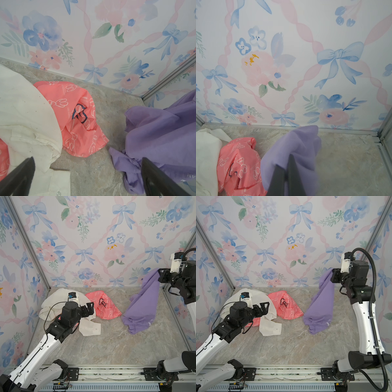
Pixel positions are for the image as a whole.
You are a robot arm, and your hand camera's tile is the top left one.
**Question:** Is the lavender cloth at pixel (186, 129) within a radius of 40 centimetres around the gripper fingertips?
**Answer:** yes

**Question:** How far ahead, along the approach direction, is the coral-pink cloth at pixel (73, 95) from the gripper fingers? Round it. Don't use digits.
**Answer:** twenty-eight centimetres

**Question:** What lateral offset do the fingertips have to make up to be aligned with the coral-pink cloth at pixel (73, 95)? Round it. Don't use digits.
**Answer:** four centimetres to the left

